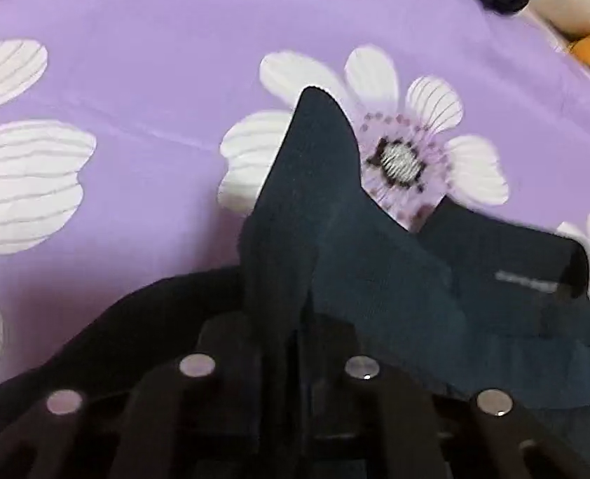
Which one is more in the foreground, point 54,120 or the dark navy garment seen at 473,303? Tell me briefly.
That would be point 54,120.
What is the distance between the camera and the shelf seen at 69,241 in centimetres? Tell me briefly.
I can't tell, because I don't see any shelf.
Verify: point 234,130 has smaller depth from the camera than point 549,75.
yes
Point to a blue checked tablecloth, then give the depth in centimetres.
I can't tell, because I don't see any blue checked tablecloth.
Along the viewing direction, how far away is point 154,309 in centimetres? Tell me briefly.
The depth is 15.6 centimeters.
